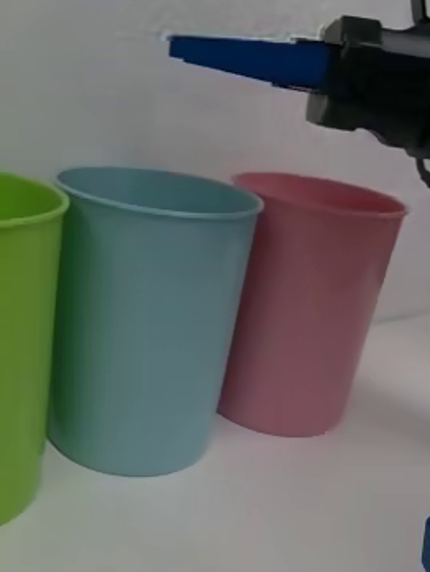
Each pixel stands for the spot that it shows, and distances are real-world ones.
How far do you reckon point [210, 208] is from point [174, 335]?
~14.4 centimetres
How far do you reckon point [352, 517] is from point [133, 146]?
~36.9 centimetres
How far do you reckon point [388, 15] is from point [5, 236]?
~55.2 centimetres
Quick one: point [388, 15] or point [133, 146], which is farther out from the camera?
Point [388, 15]
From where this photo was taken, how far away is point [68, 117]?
~55.3 centimetres
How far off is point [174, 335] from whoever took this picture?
~45.6 centimetres
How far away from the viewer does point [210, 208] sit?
~55.7 centimetres
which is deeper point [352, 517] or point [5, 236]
Point [352, 517]
